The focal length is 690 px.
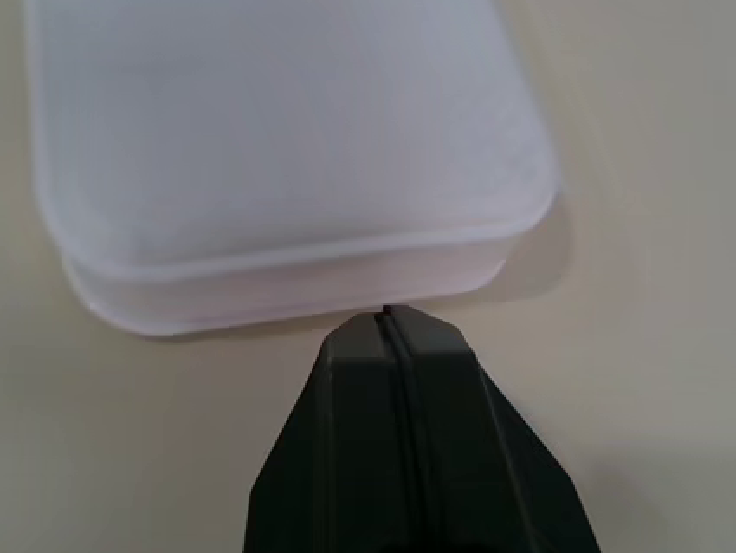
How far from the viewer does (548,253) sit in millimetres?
127

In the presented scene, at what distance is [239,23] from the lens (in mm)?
109

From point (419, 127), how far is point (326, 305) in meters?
0.032

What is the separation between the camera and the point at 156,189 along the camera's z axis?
0.093m

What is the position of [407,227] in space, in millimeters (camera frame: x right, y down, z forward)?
(6, -7, 99)

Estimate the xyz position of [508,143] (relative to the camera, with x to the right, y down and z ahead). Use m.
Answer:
(0.022, -0.021, 0.110)

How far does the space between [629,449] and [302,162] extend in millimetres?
70

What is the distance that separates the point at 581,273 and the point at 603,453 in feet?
0.107

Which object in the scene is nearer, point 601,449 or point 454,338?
point 454,338

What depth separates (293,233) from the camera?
3.72 inches

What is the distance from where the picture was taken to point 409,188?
10.2 centimetres

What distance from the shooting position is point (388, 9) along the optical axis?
11.8 cm

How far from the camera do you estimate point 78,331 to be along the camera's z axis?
103mm

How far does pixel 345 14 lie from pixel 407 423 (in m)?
0.077

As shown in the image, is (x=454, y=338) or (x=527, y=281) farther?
(x=527, y=281)

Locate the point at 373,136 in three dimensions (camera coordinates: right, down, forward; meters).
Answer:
(0.001, -0.021, 0.105)

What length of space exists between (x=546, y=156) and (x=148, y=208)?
0.062 meters

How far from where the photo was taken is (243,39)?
108 mm

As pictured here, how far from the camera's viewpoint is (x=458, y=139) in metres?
0.108

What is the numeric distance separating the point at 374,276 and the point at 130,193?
0.124ft
